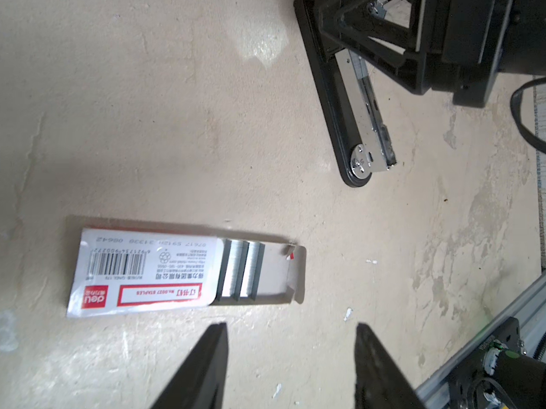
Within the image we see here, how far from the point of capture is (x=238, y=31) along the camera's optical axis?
19.1cm

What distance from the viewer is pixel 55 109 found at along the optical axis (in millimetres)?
146

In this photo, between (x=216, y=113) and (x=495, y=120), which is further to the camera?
(x=495, y=120)

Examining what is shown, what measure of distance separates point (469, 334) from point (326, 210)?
11.80 inches

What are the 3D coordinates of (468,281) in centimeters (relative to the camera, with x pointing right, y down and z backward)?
(25.7, 9.3, -37.9)

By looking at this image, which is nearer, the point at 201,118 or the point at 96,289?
the point at 96,289

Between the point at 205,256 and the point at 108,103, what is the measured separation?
0.095m

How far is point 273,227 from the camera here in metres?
0.216

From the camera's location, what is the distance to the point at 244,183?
201 millimetres

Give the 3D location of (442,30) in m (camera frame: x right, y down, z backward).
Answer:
(0.078, -0.075, -0.122)

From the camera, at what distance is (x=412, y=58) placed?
14.1cm

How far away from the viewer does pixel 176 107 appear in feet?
0.573

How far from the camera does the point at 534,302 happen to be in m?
0.518

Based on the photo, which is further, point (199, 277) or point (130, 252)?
point (199, 277)

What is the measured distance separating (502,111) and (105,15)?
20.76 inches

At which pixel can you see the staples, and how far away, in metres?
(241, 269), 0.199 metres

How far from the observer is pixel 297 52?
218mm
